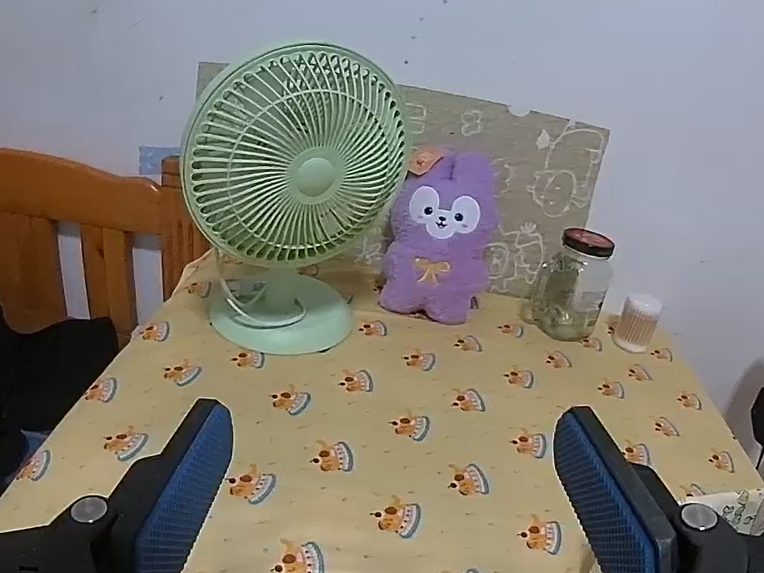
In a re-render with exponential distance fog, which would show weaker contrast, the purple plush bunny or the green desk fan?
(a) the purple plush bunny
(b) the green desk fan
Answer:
(a)
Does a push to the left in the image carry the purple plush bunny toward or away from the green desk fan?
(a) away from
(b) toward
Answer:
(b)
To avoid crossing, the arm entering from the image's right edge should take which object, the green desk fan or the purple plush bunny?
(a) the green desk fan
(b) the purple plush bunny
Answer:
(b)
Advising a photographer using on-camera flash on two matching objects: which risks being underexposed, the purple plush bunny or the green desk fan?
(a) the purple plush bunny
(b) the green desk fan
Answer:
(a)
